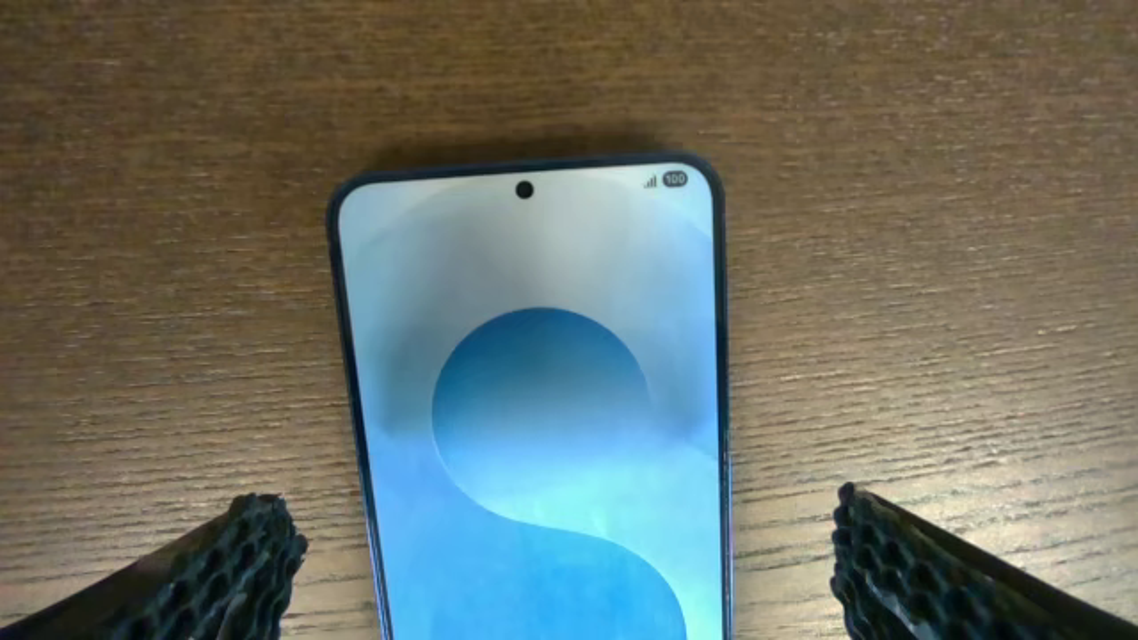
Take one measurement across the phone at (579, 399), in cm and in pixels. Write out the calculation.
Physical span: about 7.6 cm
Endpoints: (353, 404), (726, 396)
Span in pixels = sqrt((726 - 353)^2 + (404 - 396)^2) = 373 px
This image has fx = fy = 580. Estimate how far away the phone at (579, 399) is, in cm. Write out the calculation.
Distance = focal length * physical span / span in pixels = 580 * 7.6 / 373 = 11.8 cm
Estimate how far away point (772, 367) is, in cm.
13.0
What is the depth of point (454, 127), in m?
0.118
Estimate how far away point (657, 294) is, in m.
0.115
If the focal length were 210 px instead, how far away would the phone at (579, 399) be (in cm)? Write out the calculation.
Distance = focal length * physical span / span in pixels = 210 * 7.6 / 373 = 4.3 cm
